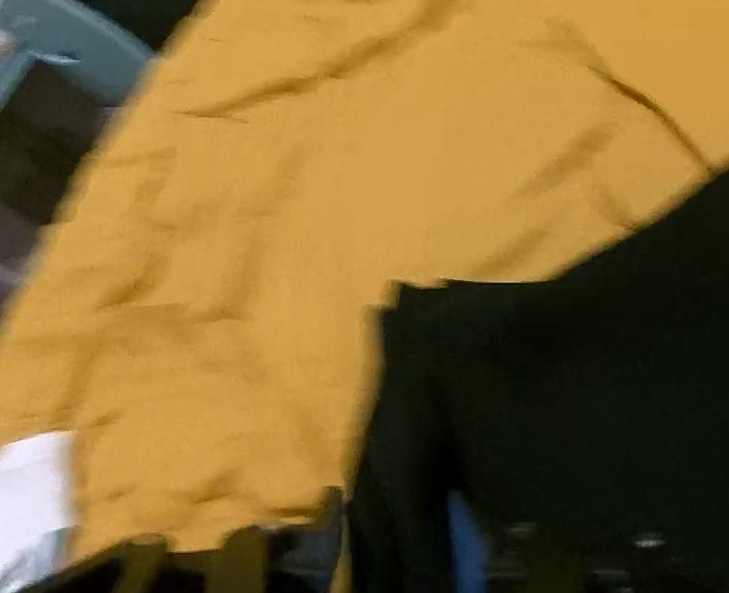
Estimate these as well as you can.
Give the 3D distance separating the black garment seen at (712, 385) and the point at (662, 119).
A. 8.8 inches
B. 5.7 inches
C. 3.7 inches
B

What distance separates the black garment seen at (712, 385) from the camera?
A. 3.8 inches
B. 6.0 inches
C. 2.4 inches
B

Report the point-to-point distance between the point at (174, 376) and the point at (41, 289).
A. 4.5 inches
B. 8.7 inches
B

Length of the straight line joining the point at (264, 114) and the point at (566, 217)?
A. 10.7 inches
B. 5.2 inches
C. 2.6 inches
A

